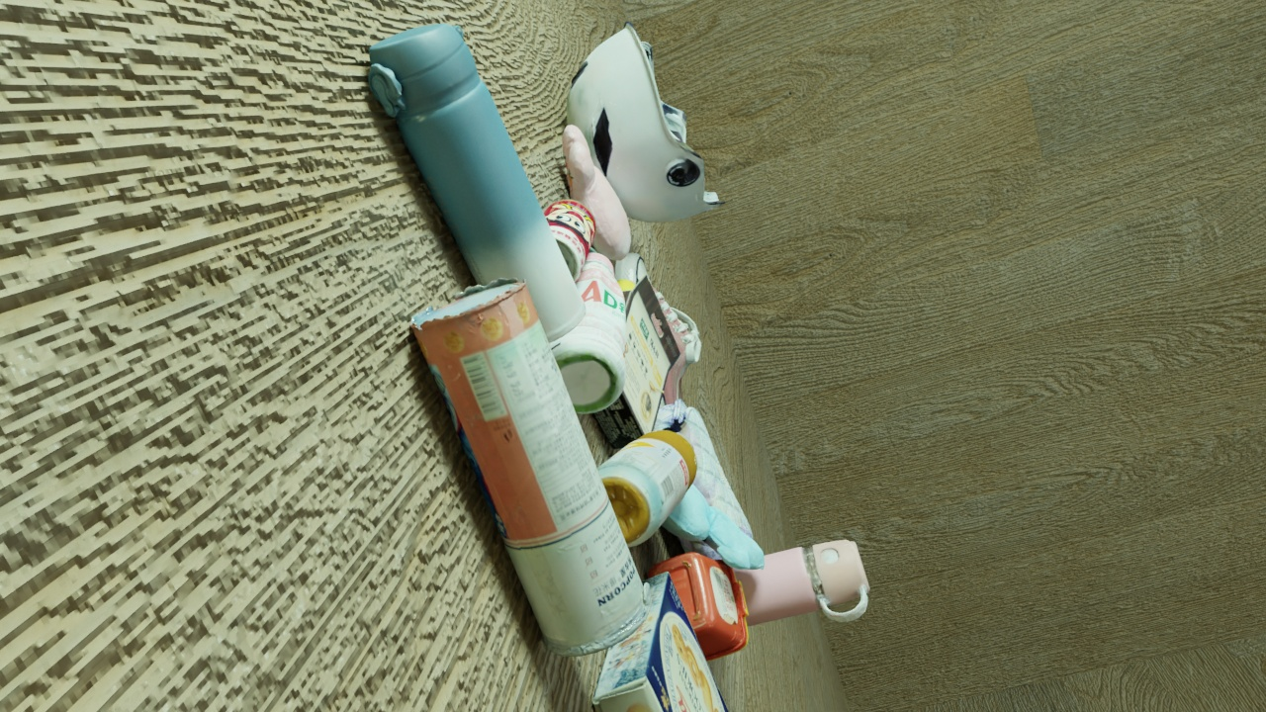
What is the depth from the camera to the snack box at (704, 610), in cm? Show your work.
Opposite edges: (677, 555), (741, 649)
Physical size across the view ≈ 10.7 cm
Apparent size = √((741 − 677)² + (649 − 555)²) = 114 px
Focal length ≈ 910 px
Depth = focal length × physical size / apparent size = 910 × 10.7 / 114 = 85.4 cm
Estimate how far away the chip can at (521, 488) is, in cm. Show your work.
Opposite edges: (464, 290), (614, 644)
Physical size across the view ≈ 22.3 cm
Apparent size = √((614 − 464)² + (644 − 290)²) = 384 px
Depth = focal length × physical size / apparent size = 910 × 22.3 / 384 = 52.8 cm
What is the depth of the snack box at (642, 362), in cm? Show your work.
Opposite edges: (647, 279), (613, 448)
Physical size across the view ≈ 16.6 cm
Apparent size = √((647 − 613)² + (448 − 279)²) = 172 px
Depth = focal length × physical size / apparent size = 910 × 16.6 / 172 = 87.8 cm
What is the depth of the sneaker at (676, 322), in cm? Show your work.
Opposite edges: (623, 257), (679, 398)
Physical size across the view ≈ 18.9 cm
Apparent size = √((679 − 623)² + (398 − 257)²) = 152 px
Depth = focal length × physical size / apparent size = 910 × 18.9 / 152 = 113.2 cm
